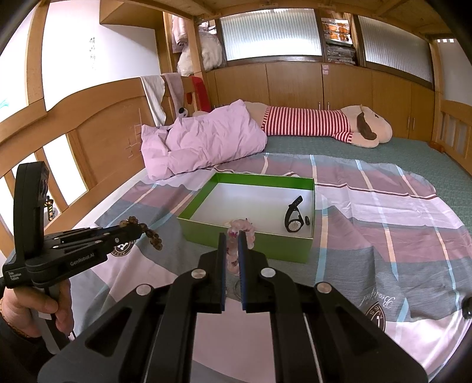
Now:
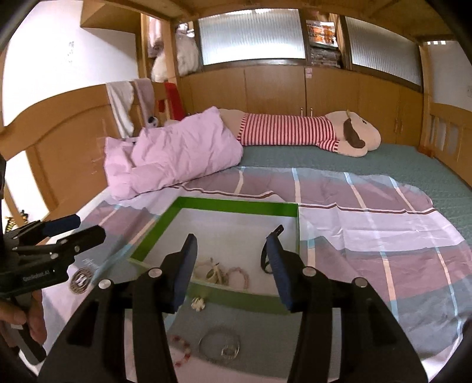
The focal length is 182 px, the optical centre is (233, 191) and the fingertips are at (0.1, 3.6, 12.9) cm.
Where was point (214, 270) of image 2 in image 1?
[249, 226]
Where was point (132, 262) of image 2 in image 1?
[181, 220]
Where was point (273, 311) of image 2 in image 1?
[293, 259]
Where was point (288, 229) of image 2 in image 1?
[306, 199]
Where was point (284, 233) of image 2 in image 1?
[303, 202]
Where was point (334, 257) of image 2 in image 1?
[343, 221]
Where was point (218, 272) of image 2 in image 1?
[252, 229]
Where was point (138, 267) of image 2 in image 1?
[185, 224]
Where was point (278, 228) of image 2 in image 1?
[298, 198]
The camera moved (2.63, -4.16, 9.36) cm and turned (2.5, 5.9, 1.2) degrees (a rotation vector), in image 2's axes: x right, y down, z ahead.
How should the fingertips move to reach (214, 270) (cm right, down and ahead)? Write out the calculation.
In image 1: (249, 226)
Lens distortion: too large to triangulate
Estimated depth ≈ 29.5 cm
Right of the camera ≈ -3.3 cm
Down from the camera ≈ 13.6 cm
From the fingertips = (right, down, depth) - fingertips = (-3.3, 13.6, 29.5) - (0.1, 3.6, 12.9) = (-3.4, 10.0, 16.6) cm
Between the fingers? no
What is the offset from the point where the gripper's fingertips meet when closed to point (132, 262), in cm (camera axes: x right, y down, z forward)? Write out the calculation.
In image 1: (181, 220)
Lens distortion: too large to triangulate
Estimated depth ≈ 25.9 cm
Right of the camera ≈ -17.2 cm
Down from the camera ≈ 12.1 cm
From the fingertips = (right, down, depth) - fingertips = (-17.2, 12.1, 25.9) - (0.1, 3.6, 12.9) = (-17.3, 8.5, 13.0) cm
Between the fingers? no
